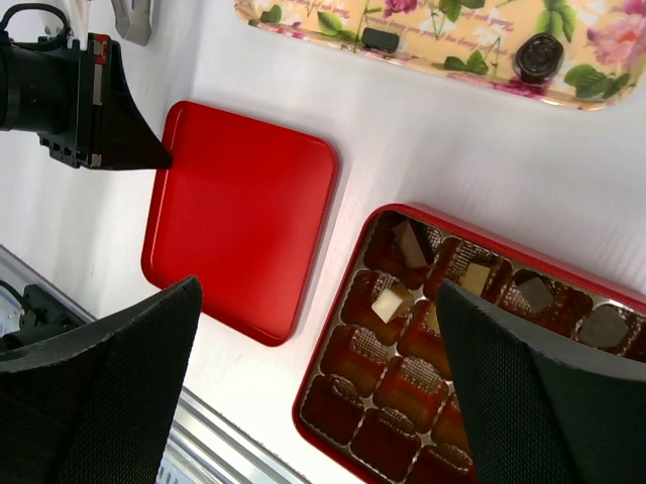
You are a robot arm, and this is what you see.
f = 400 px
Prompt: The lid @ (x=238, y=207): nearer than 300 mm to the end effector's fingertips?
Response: Yes.

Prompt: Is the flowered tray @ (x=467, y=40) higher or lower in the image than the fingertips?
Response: Higher.

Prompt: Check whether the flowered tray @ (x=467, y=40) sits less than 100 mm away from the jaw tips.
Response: No.

